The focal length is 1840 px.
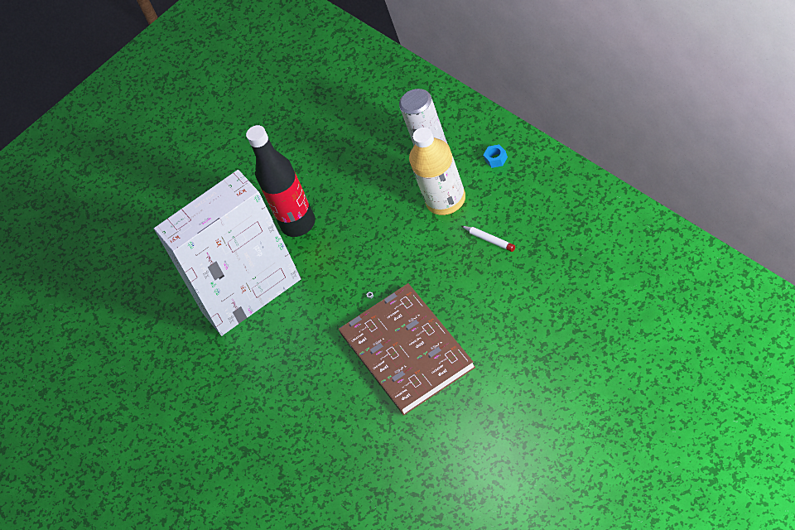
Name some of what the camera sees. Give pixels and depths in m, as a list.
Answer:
- book (407, 349): 2.805 m

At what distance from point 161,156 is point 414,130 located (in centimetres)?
49.2

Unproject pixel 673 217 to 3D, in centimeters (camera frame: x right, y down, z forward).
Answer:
(42.7, -7.4, 284.9)

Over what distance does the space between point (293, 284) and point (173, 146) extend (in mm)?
409

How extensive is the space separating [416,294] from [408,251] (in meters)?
0.10

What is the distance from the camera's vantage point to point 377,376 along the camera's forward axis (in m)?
2.79

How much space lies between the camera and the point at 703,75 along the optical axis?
10.013 ft

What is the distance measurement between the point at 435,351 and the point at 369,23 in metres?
1.83

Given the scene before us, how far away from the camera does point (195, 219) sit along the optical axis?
2.77m

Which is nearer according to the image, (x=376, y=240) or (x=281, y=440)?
(x=281, y=440)

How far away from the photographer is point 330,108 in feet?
10.37

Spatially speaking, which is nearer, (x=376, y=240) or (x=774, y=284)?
(x=774, y=284)

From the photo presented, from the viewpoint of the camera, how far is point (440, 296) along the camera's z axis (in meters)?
2.87

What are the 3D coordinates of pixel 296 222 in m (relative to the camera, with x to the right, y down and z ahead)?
(-0.164, -0.069, 2.982)

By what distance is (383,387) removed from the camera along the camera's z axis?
109.31 inches

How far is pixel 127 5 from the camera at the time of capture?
186.06 inches

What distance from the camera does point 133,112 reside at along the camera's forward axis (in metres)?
3.27
